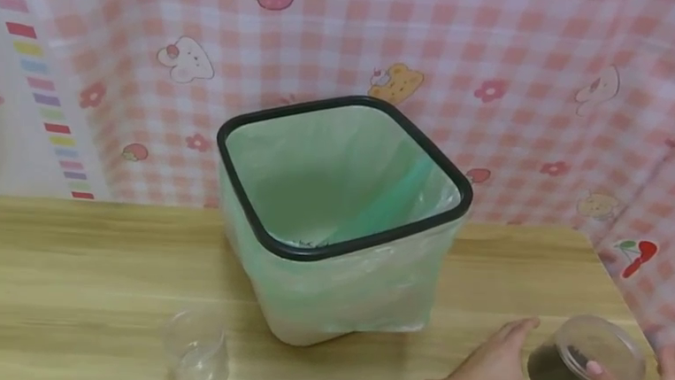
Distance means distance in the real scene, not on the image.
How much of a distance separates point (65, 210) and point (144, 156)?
17.6 centimetres

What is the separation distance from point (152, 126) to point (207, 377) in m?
0.366

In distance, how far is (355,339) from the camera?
618mm

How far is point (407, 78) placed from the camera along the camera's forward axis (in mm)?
536

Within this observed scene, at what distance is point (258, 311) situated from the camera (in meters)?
0.618

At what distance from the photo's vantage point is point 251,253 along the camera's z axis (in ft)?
1.328

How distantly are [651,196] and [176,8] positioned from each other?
659 mm

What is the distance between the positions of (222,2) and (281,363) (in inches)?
19.07

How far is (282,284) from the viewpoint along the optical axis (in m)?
0.411

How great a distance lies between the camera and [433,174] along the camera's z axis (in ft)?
1.599

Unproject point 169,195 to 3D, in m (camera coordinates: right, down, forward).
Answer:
(-0.276, 0.011, 0.713)

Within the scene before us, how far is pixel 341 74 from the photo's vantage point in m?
0.528

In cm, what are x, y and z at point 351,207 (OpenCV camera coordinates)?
(1.7, 2.4, 57.8)

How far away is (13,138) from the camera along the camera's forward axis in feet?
1.981

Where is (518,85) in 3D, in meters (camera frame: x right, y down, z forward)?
(0.219, -0.142, 0.543)

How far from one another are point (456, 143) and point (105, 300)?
21.10 inches

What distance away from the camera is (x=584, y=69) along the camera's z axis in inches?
20.23

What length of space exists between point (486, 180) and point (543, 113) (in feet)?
0.491
